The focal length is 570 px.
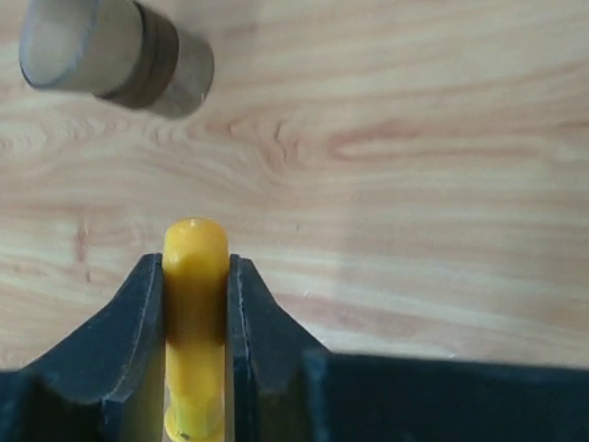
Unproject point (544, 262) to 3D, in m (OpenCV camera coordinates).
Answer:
(0.105, 0.017, 0.264)

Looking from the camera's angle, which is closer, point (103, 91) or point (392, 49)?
point (392, 49)

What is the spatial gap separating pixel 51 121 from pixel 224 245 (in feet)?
1.443

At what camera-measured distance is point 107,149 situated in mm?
447

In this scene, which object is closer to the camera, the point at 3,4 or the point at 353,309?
the point at 353,309

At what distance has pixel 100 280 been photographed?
429 millimetres

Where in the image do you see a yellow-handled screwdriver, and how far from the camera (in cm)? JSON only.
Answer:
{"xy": [196, 317], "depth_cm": 12.9}

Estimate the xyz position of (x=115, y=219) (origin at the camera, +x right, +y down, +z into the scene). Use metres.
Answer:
(-0.142, -0.001, 0.429)

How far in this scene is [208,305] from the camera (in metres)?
0.127

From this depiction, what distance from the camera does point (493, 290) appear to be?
0.899 feet

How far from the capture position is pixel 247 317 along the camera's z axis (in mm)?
101

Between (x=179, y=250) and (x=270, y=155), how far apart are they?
234mm

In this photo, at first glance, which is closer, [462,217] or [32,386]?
[32,386]

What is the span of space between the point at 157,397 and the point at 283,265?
0.785 feet

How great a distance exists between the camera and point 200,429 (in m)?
0.151

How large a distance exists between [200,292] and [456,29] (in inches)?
9.08

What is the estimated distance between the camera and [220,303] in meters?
0.129

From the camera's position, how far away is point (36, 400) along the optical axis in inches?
1.48
